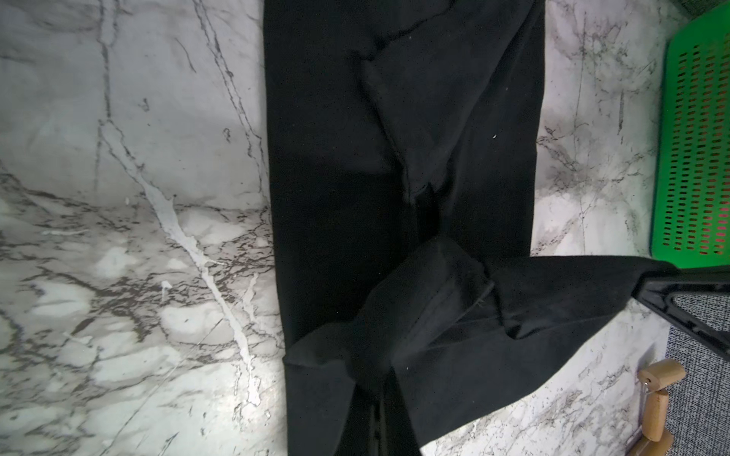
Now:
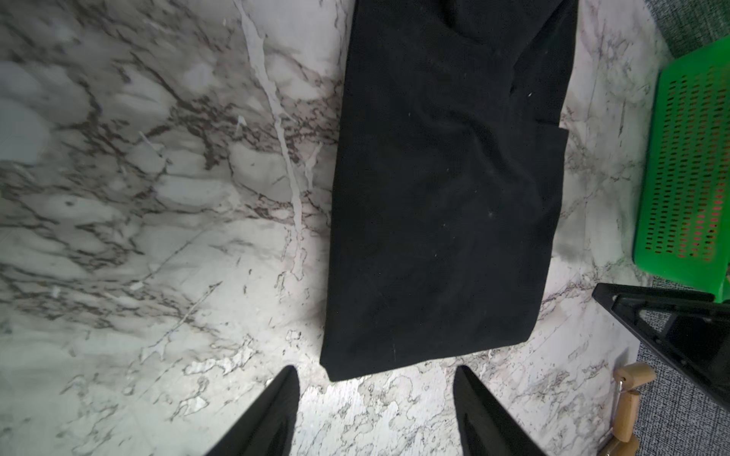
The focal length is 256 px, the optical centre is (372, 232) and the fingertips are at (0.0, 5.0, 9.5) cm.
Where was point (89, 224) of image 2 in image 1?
[37, 428]
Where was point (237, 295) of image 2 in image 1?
[196, 439]
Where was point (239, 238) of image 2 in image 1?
[187, 389]
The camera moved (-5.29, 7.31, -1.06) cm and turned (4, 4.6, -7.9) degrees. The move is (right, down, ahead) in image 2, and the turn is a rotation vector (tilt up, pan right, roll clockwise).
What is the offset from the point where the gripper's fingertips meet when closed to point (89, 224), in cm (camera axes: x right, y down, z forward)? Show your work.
Same point in image 1: (37, 428)
Lens distortion: small
Without the rotation = (37, 428) rotated by (-4, -4.6, 7.9) degrees = (-80, 427)
Shift in y = 427 - 224 = 203 px
Pixels from centre = 427 - 232 = 195 px
Depth = (focal length · move down - pixels from centre · move ahead) / shift = (256 · 7.31 - 195 · (-1.06)) / 203 = (1871.36 - (-206.7)) / 203 = 2078.06 / 203 = 10.2 cm
Right of the camera = (x - centre x) · depth / focal length = (89 - 372) · 10.2 / 256 = -11.3 cm
Down from the camera = (y - centre y) · depth / focal length = (224 - 232) · 10.2 / 256 = -0.3 cm
Offset = (right, down, depth) - fingertips = (-11.3, -0.3, 10.2) - (0.0, 5.0, 9.5) = (-11.3, -5.3, 0.7) cm
Between the fingers? no
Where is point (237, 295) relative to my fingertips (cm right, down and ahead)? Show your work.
Same point in image 1: (196, 439)
Lens distortion: small
Without the rotation = (196, 439) rotated by (-4, -4.6, 7.9) degrees = (119, 454)
Shift in y = 454 - 295 = 159 px
Pixels from centre = 454 - 232 = 222 px
Depth = (focal length · move down - pixels from centre · move ahead) / shift = (256 · 7.31 - 222 · (-1.06)) / 159 = (1871.36 - (-235.32)) / 159 = 2106.68 / 159 = 13.2 cm
Right of the camera ≈ -7.0 cm
Down from the camera ≈ 3.1 cm
Offset = (right, down, depth) - fingertips = (-7.0, 3.1, 13.2) - (0.0, 5.0, 9.5) = (-7.0, -1.9, 3.7) cm
Between the fingers? no
